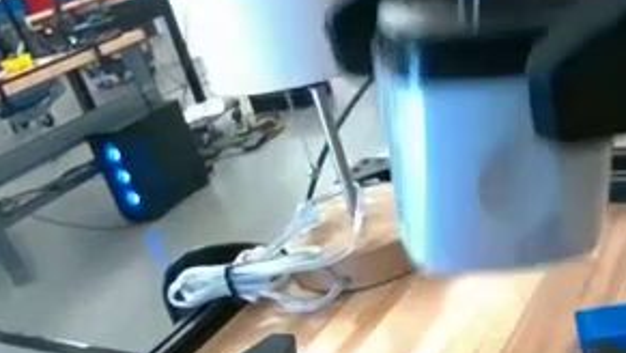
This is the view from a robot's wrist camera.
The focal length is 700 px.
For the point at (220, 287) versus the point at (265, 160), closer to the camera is the point at (220, 287).
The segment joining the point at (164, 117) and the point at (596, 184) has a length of 3783mm.
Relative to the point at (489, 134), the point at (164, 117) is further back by 3690mm.
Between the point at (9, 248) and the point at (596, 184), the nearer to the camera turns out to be the point at (596, 184).
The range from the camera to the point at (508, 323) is 460mm.
